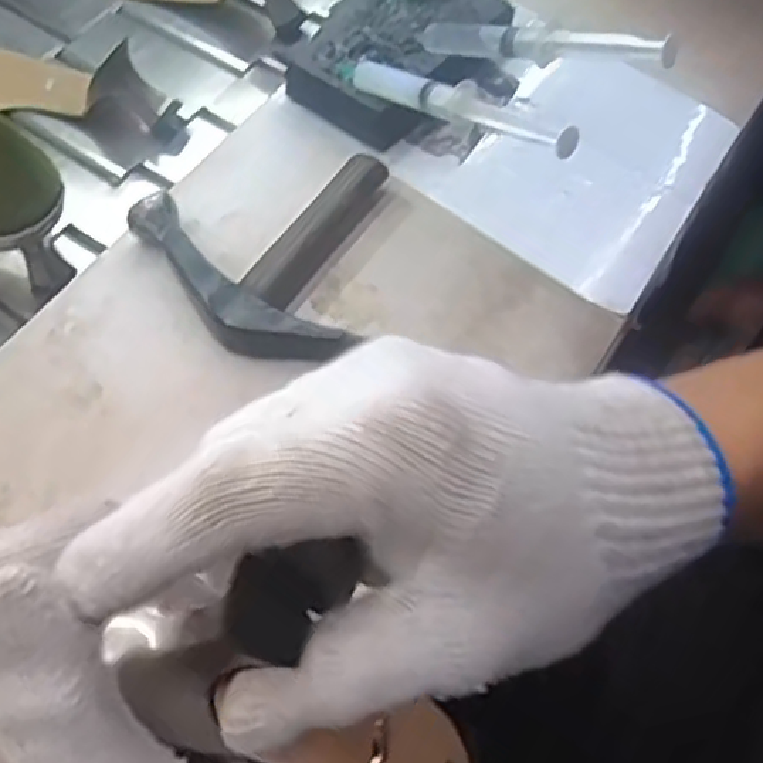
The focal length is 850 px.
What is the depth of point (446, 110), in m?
0.431
